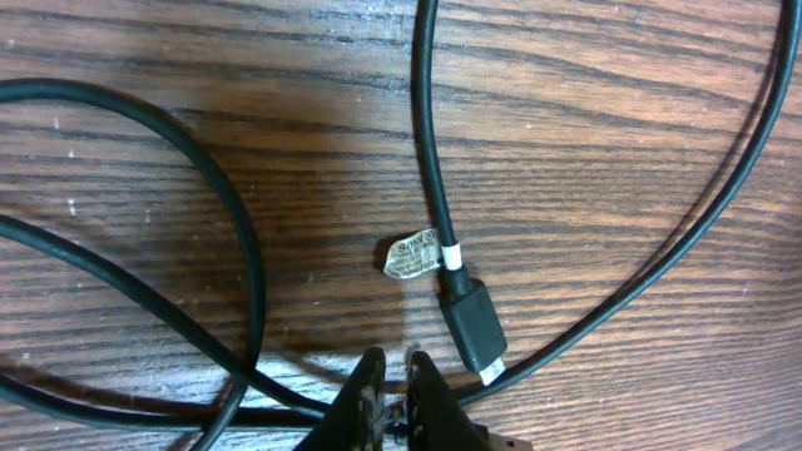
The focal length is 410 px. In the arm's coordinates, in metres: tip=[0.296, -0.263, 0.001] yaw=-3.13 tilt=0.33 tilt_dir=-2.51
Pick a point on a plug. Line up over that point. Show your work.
Plug: pixel (466, 305)
Going straight down, the gripper lands at: (388, 348)
Gap right in the picture ≈ 0.017 m
Gap up in the picture ≈ 0.014 m
Picture right, in the arm's axes = (cos(yaw), sin(yaw)) = (cos(-3.13), sin(-3.13)) = (-1.000, -0.012)
Picture up, in the arm's axes = (-sin(yaw), cos(yaw)) = (0.012, -1.000)
Move = gap right × picture right + gap up × picture up = 0.017 × (-1.000, -0.012) + 0.014 × (0.012, -1.000) = (-0.017, -0.014) m
Target = tip + move = (0.296, -0.263) + (-0.017, -0.014) = (0.279, -0.277) m
Length of the move = √((-0.017)² + (-0.014)²) = 0.022 m
Lined up already (within 0.02 m)? 0.022 ≥ 0.02, so no
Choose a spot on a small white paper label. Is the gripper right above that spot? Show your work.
Small white paper label: pixel (414, 256)
Going straight down, the gripper lands at: (388, 348)
Gap right in the picture ≈ 0.004 m
Gap up in the picture ≈ 0.026 m
Picture right, in the arm's axes = (cos(yaw), sin(yaw)) = (cos(-3.13), sin(-3.13)) = (-1.000, -0.012)
Picture up, in the arm's axes = (-sin(yaw), cos(yaw)) = (0.012, -1.000)
Move = gap right × picture right + gap up × picture up = 0.004 × (-1.000, -0.012) + 0.026 × (0.012, -1.000) = (-0.004, -0.026) m
Target = tip + move = (0.296, -0.263) + (-0.004, -0.026) = (0.292, -0.289) m
Length of the move = √((-0.004)² + (-0.026)²) = 0.026 m
Lined up (within 0.02 m)? 0.026 ≥ 0.02, so no
